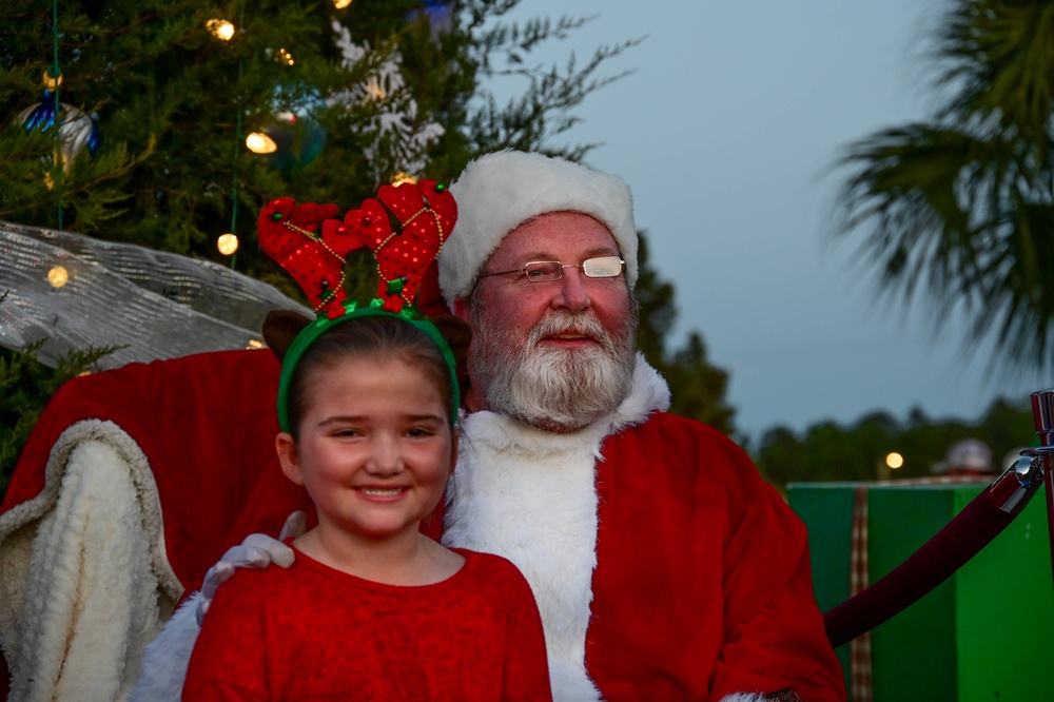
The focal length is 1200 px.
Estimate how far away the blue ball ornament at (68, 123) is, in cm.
290.0
